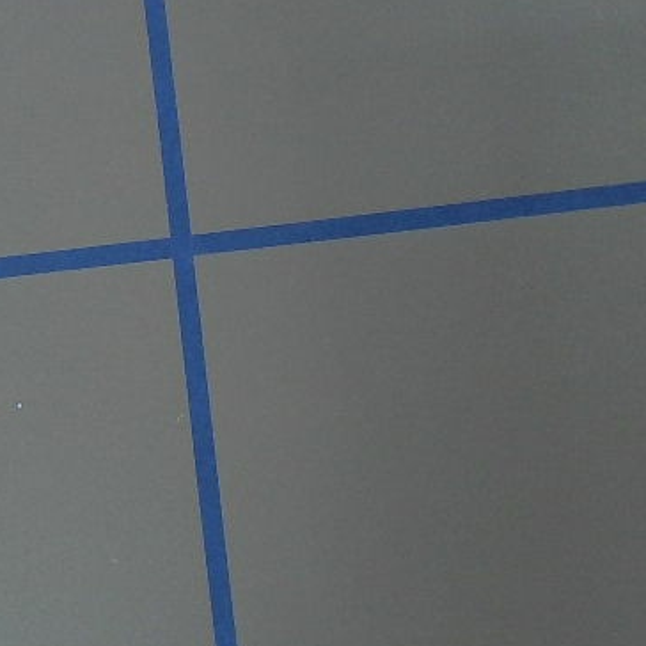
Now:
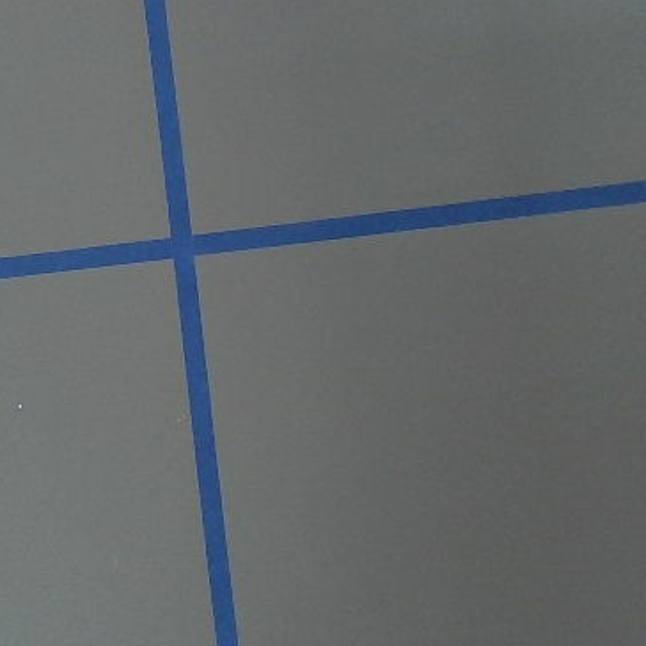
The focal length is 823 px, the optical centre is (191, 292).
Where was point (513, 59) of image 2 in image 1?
[512, 60]
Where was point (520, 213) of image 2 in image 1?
[519, 214]
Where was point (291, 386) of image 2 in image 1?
[290, 386]
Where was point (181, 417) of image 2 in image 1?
[180, 417]
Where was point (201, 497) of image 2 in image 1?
[200, 497]
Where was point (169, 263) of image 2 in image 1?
[168, 263]
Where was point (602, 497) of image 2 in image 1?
[600, 498]
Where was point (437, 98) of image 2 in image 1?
[436, 99]
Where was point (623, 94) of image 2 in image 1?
[622, 95]
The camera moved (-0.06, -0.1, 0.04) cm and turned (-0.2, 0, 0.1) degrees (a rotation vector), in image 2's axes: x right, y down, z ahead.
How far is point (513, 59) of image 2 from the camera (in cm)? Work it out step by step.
Match in image 1: (512, 60)
Lens distortion: small
Without the rotation = (512, 60) rotated by (0.2, 0, -0.1) degrees = (512, 56)
Parallax in y = 56 − 59 = -3 px, too small to triangulate
Depth ≈ 39.0 cm
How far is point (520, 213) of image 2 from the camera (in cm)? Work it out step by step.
Match in image 1: (519, 214)
Lens distortion: small
Without the rotation = (519, 214) rotated by (0.2, 0, -0.1) degrees = (519, 211)
Parallax in y = 211 − 213 = -2 px, too small to triangulate
Depth ≈ 38.8 cm
